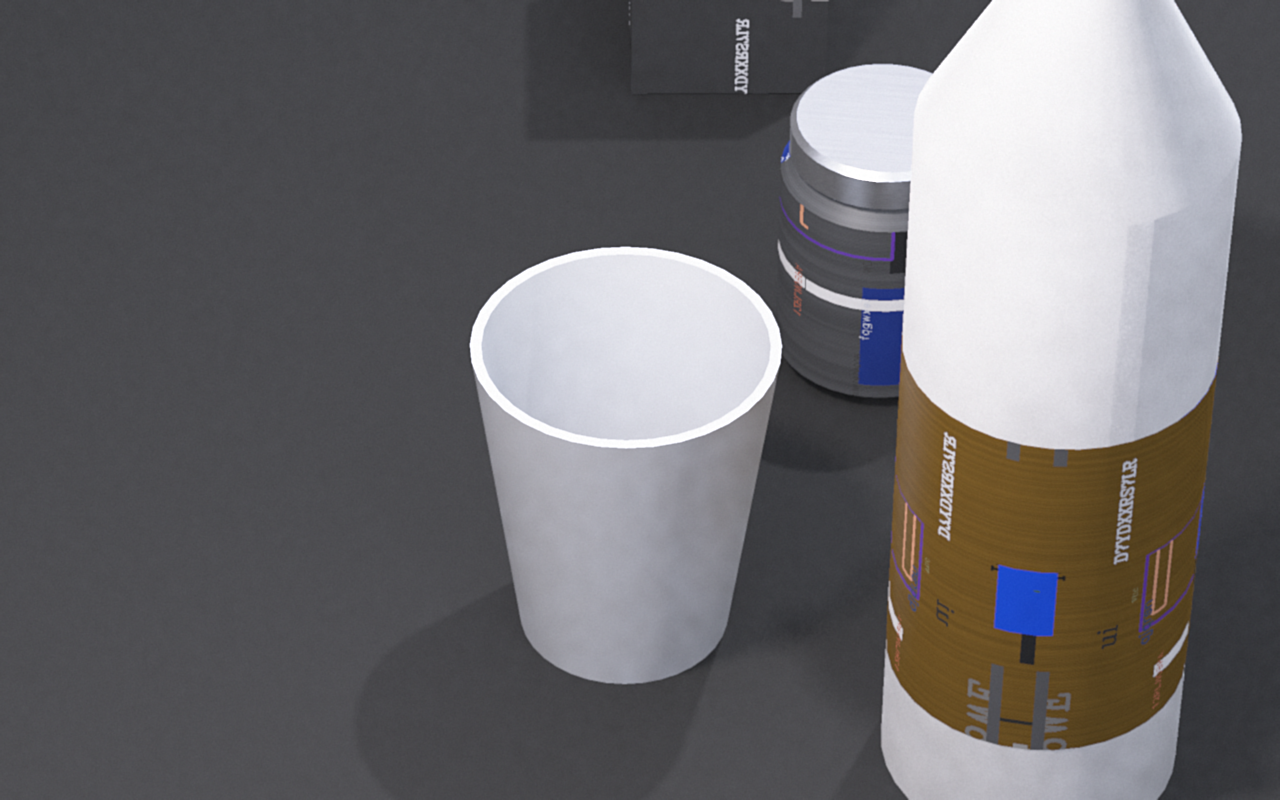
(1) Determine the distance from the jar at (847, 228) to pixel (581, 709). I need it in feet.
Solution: Just about 0.6 ft.
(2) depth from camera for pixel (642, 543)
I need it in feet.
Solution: About 4.8 ft from the camera.
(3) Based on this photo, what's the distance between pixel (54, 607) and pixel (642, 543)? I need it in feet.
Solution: Around 0.6 ft.
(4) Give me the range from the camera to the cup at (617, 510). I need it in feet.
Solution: Its depth is about 4.8 ft.
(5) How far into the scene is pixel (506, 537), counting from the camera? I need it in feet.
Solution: That's 5.0 ft.
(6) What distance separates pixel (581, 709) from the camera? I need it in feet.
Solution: It's 5.0 ft away.
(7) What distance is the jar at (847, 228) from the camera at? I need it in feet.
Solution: Close to 5.2 ft.
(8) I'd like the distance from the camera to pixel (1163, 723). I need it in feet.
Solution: I'd say 4.8 ft.
